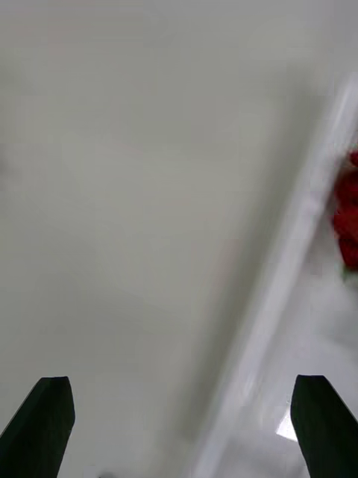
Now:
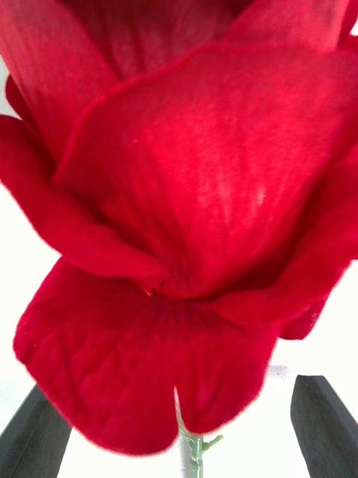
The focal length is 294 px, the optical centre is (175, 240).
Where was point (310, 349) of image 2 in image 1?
out of view
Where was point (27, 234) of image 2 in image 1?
out of view
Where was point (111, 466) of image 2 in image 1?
out of view
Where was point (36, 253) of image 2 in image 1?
out of view
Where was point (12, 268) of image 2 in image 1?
out of view
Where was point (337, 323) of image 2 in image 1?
out of view
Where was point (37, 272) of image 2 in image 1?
out of view
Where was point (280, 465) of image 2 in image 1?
out of view
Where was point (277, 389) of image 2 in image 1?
out of view
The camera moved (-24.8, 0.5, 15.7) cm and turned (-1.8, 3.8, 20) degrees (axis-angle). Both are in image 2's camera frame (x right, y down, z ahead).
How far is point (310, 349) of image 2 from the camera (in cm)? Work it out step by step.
Same point in image 1: out of view, so can't triangulate
Estimated depth ≈ 10.3 cm
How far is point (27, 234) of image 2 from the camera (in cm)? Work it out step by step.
Same point in image 1: out of view, so can't triangulate
Estimated depth ≈ 10.8 cm
